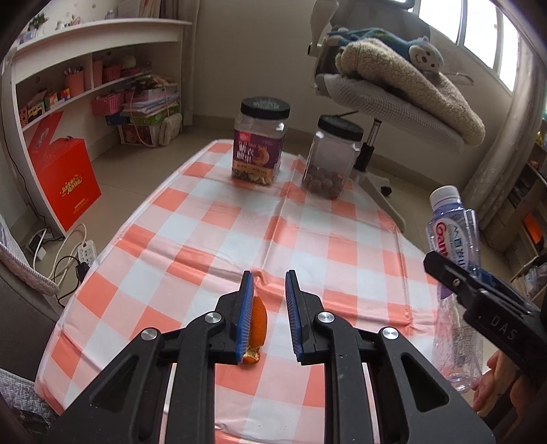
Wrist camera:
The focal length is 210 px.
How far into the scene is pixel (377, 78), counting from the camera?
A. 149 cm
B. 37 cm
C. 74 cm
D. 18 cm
B. 37 cm
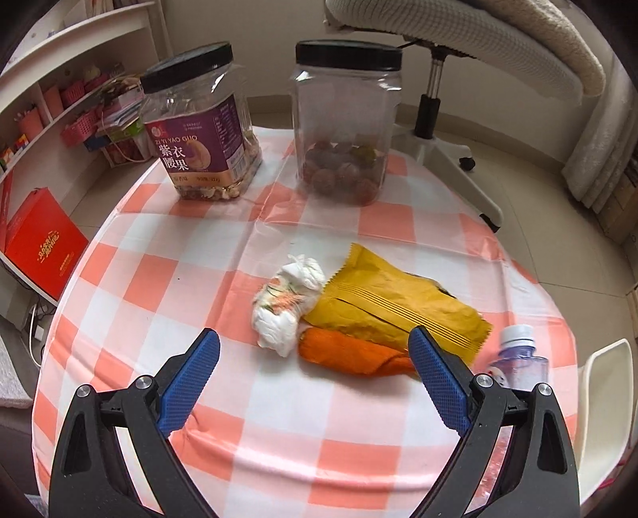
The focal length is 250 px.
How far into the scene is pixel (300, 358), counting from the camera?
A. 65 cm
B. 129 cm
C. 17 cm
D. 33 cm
C. 17 cm
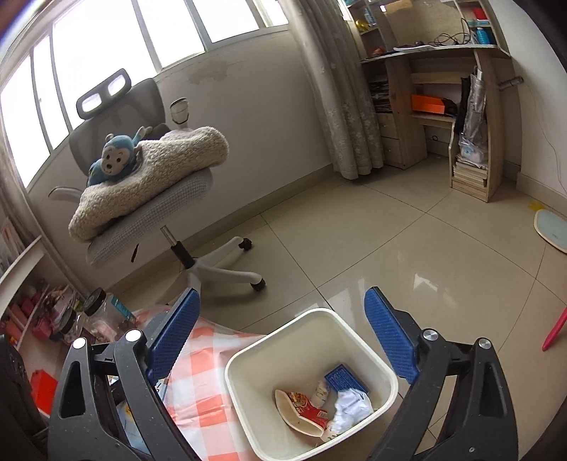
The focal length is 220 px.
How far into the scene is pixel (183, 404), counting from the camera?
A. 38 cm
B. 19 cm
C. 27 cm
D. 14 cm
C. 27 cm
